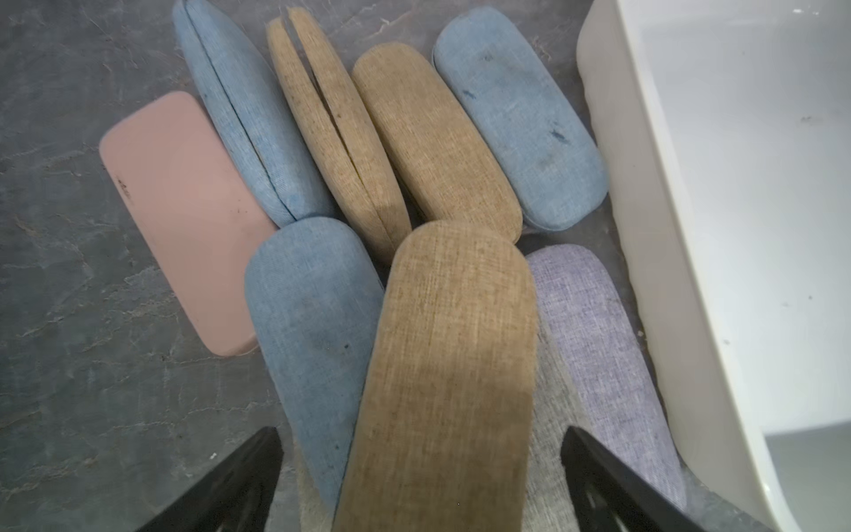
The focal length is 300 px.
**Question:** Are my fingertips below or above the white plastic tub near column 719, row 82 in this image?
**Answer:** below

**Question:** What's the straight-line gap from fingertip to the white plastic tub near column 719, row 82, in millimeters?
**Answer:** 336

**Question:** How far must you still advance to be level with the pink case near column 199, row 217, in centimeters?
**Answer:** 11.2

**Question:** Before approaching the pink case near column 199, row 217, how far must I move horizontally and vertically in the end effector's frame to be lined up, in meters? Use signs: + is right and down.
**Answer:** (-0.134, -0.033)

